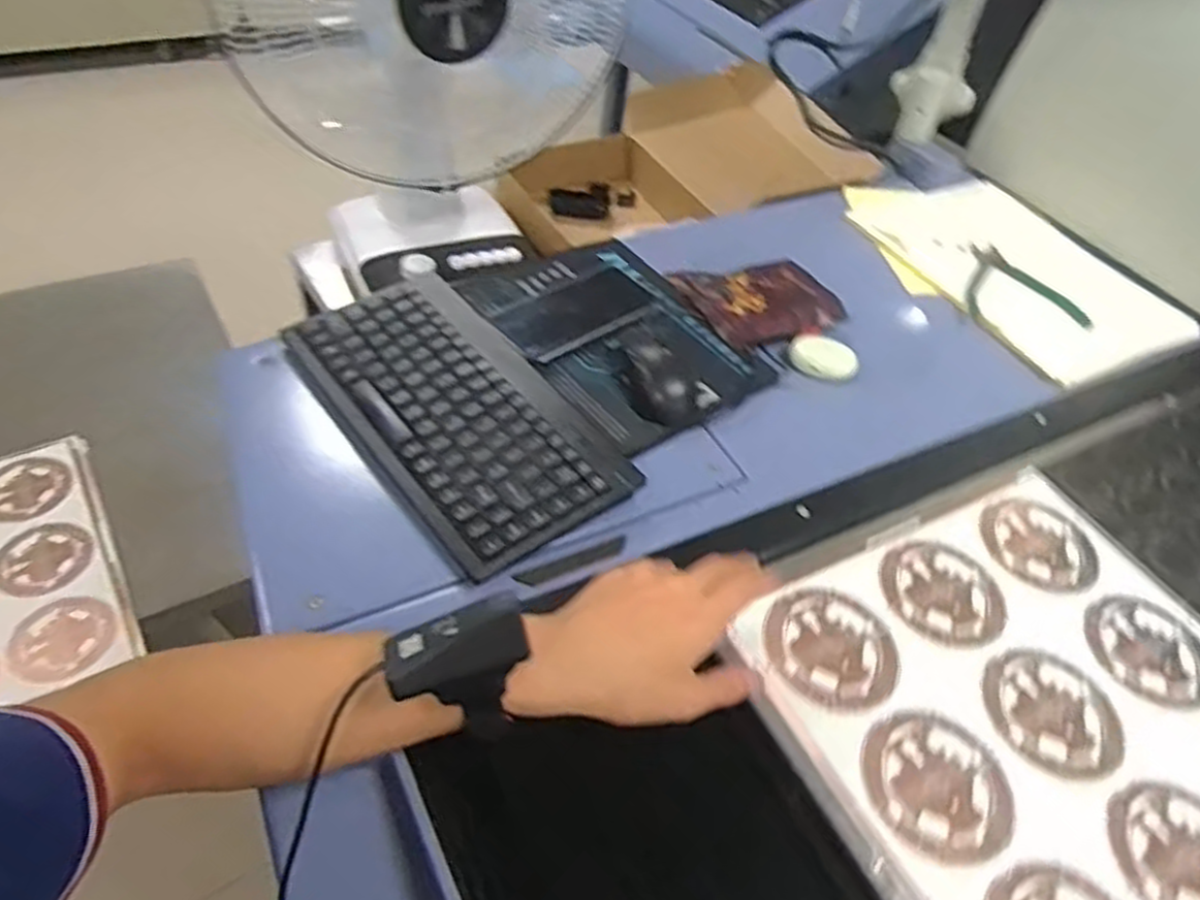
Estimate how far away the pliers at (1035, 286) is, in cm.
85.8
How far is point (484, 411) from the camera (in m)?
0.609
